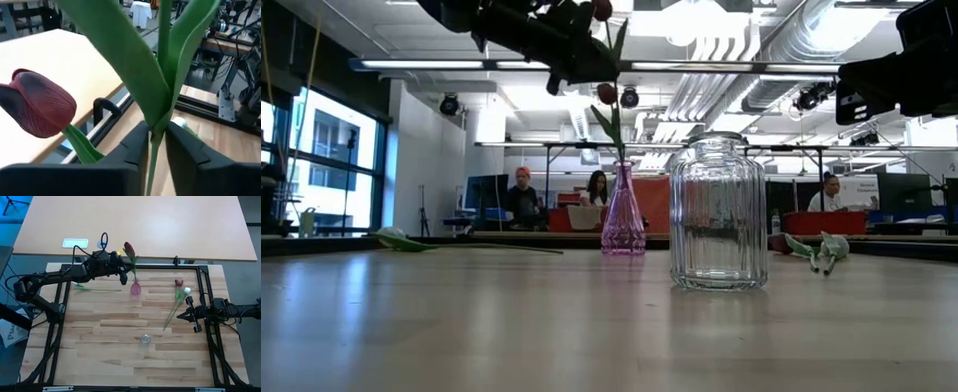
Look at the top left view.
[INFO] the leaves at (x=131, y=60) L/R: left
